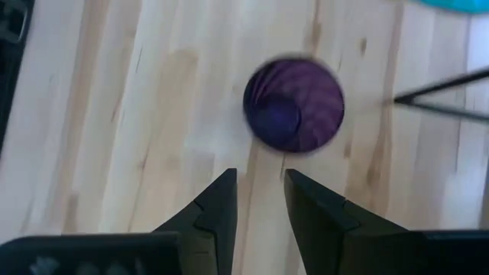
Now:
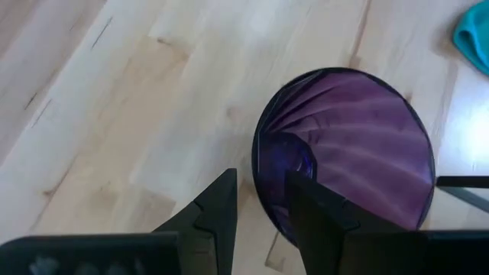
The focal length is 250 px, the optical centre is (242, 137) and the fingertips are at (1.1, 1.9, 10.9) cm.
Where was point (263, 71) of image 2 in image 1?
[251, 55]
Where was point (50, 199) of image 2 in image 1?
[143, 170]
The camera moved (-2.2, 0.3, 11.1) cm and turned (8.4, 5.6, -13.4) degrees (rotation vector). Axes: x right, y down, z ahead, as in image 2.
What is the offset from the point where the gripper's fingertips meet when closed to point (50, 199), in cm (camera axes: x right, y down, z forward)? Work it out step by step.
Match in image 1: (143, 170)
Lens distortion: small
Without the rotation = (143, 170) rotated by (-8.4, -5.6, 13.4) degrees = (101, 182)
Parallax in x = 101 - 50 = 51 px
Pixels from centre = 101 - 242 = -141 px
Depth = (focal length * move right - pixels from centre * move ahead) / parallax = (250 * (-2.2) - (-141) * 11.1) / 51 = (-550 - (-1565.1)) / 51 = 1015.1 / 51 = 19.9 cm
Right of the camera ~ -15.5 cm
Down from the camera ~ 5.0 cm
Offset = (right, down, depth) - fingertips = (-15.5, 5.0, 19.9) - (1.1, 1.9, 10.9) = (-16.6, 3.1, 9.0) cm
Between the fingers? no
